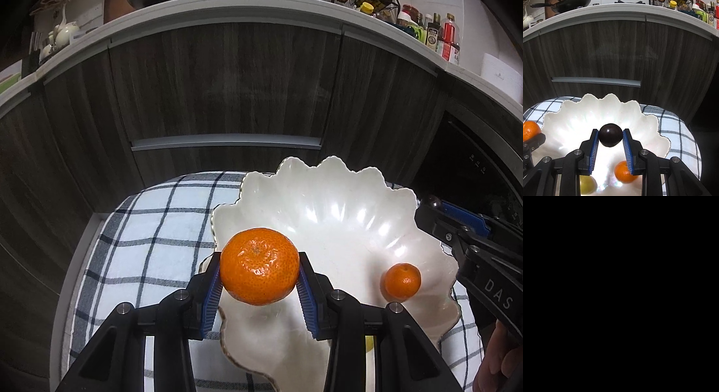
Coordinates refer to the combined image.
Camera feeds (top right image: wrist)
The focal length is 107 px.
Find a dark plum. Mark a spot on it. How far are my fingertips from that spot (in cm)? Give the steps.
Where the fingertips would meet: pixel (611, 132), depth ≈ 12.9 cm
Dark plum: pixel (610, 134), depth ≈ 11.0 cm
Ahead = object depth − fingertip depth = 11.0 − 12.9 = -1.9 cm
Right of the fingertips ≈ -0.2 cm
Down from the fingertips ≈ -0.3 cm
Straight-line distance = √(ahead² + right² + down²) = √((-1.9)² + (-0.2)² + (-0.3)²) = 1.9 cm
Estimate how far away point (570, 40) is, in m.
0.453
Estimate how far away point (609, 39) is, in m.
0.424
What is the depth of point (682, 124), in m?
0.260
